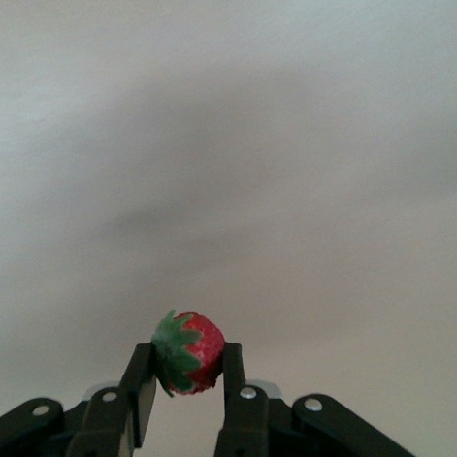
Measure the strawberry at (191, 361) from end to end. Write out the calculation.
Physical size ≈ 3.2 cm
Opposite edges: (183, 314), (197, 392)
Apparent size = √((197 − 183)² + (392 − 314)²) = 79 px
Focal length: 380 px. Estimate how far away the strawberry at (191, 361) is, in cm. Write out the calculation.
Depth = focal length × physical size / apparent size = 380 × 3.2 / 79 = 15.4 cm
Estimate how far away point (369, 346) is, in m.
0.35
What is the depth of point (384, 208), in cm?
29.2
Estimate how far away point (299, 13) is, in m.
0.24
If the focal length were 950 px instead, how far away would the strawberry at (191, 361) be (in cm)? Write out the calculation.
Depth = focal length × physical size / apparent size = 950 × 3.2 / 79 = 38.5 cm
